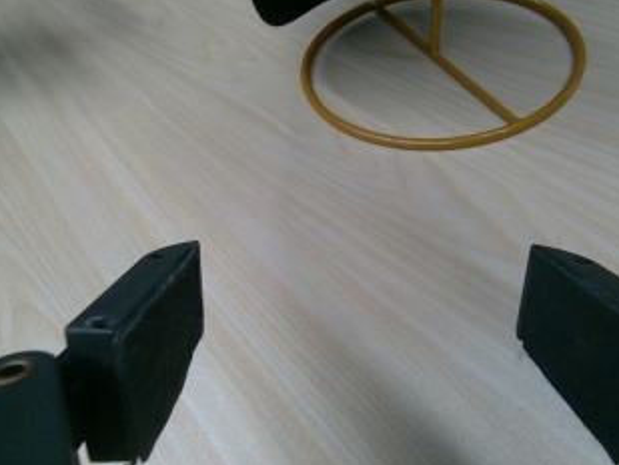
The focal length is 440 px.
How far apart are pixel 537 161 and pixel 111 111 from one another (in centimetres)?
25.4

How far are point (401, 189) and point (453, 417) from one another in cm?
10.2

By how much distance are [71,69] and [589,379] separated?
37.3 centimetres

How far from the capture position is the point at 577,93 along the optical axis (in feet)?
0.73

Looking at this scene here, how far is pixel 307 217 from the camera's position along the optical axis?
203 mm

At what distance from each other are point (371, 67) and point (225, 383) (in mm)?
199

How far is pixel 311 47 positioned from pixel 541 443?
0.816 ft

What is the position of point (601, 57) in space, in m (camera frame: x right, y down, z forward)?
(0.161, -0.096, 0.235)

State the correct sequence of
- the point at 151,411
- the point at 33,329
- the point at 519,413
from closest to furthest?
1. the point at 151,411
2. the point at 519,413
3. the point at 33,329

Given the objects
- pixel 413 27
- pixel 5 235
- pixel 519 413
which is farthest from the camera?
pixel 413 27

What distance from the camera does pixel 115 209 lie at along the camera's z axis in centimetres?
23.0

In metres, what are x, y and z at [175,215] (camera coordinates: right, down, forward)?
(-0.067, -0.009, 0.219)

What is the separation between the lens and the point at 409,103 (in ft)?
0.78

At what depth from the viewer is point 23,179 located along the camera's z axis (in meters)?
0.26

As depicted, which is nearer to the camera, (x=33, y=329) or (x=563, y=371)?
(x=563, y=371)

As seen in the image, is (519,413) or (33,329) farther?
(33,329)

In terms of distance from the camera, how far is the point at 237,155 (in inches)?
9.36

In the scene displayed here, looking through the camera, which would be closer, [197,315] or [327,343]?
[197,315]

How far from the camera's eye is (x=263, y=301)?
7.12 inches

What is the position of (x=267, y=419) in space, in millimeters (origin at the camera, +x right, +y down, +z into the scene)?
(-15, 66, 152)

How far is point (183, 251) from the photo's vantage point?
0.09 m

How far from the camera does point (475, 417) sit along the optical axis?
0.14 metres
